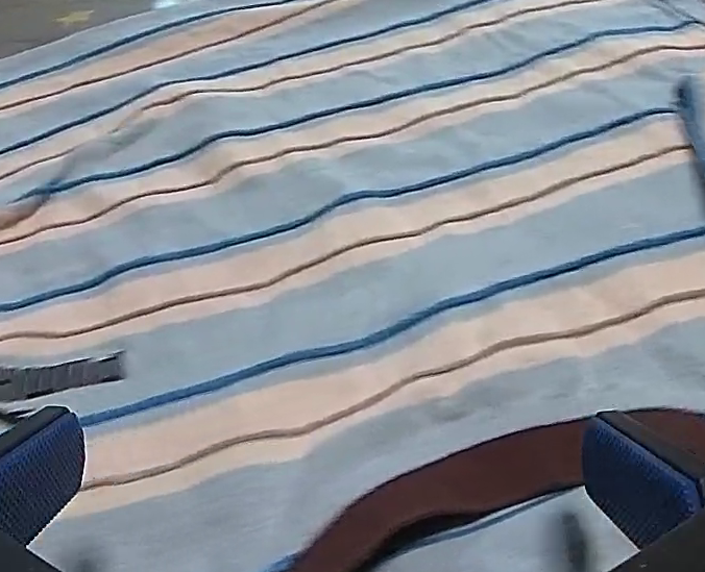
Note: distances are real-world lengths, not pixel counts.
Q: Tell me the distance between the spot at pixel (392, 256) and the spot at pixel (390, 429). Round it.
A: 7 centimetres
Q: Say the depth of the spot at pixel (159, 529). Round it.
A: 17 centimetres
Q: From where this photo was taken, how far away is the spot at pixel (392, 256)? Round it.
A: 24 centimetres
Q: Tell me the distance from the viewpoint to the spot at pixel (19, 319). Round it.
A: 24 centimetres
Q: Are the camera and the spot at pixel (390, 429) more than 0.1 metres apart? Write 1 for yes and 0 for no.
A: 1
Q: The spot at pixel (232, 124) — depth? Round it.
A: 31 centimetres
